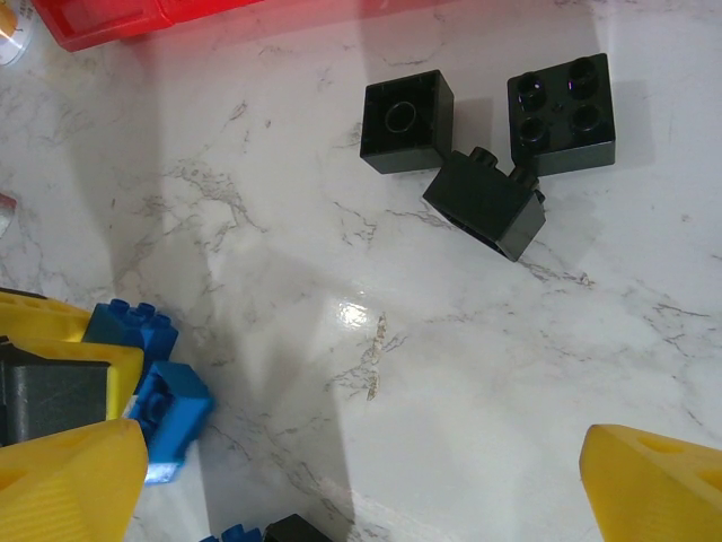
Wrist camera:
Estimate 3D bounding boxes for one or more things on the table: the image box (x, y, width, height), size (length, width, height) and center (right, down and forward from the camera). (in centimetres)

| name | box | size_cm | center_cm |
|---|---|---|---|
| black toy brick | [423, 148, 122, 114] | [3.2, 2.7, 3.2] | [4.6, -2.2, 15.5] |
| black toy brick | [508, 53, 108, 123] | [3.2, 3.1, 2.4] | [6.9, -5.1, 15.3] |

